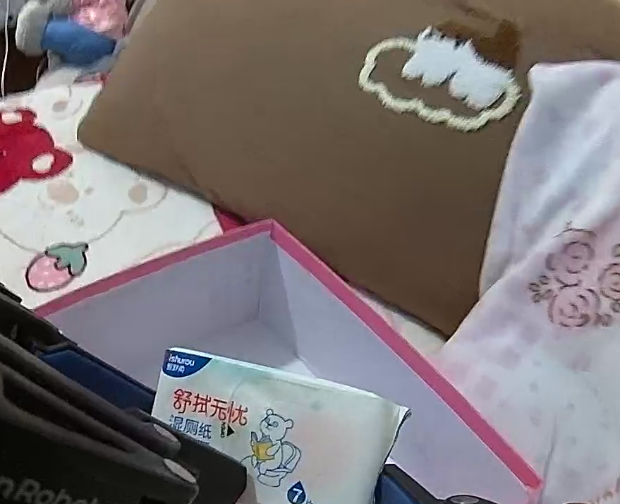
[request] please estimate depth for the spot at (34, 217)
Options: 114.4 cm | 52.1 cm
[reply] 52.1 cm
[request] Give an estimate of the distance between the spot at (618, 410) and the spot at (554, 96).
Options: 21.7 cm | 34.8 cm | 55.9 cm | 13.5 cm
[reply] 21.7 cm
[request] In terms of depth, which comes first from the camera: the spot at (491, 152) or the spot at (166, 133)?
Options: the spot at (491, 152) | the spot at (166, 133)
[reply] the spot at (491, 152)
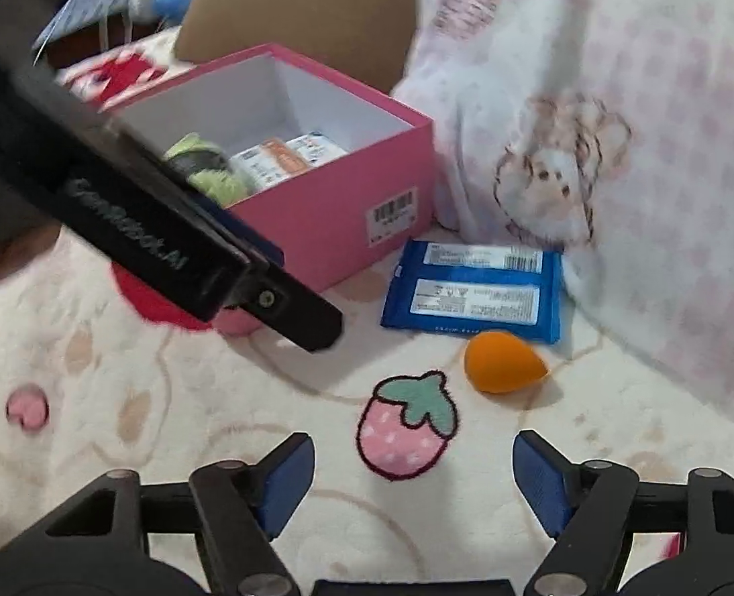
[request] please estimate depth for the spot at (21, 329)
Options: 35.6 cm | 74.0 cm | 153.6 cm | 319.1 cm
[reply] 35.6 cm
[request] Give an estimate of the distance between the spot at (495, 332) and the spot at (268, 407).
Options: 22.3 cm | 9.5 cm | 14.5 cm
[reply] 14.5 cm
